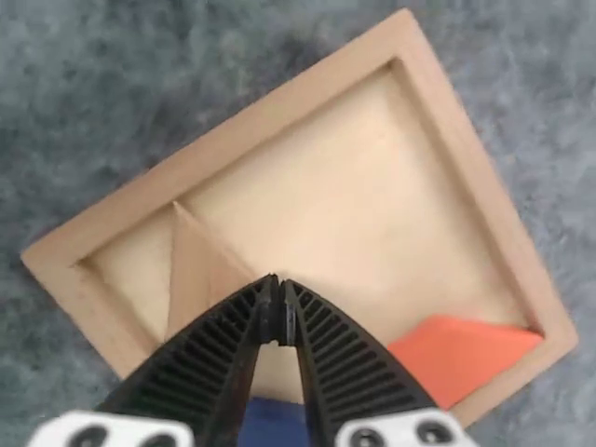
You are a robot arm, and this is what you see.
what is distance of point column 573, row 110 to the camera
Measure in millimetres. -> 137 millimetres
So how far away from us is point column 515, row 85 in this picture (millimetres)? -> 132 millimetres
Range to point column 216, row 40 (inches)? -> 4.5 inches
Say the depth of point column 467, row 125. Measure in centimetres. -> 12.5 centimetres
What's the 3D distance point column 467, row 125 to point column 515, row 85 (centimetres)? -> 2.4 centimetres
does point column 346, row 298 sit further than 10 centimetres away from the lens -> yes
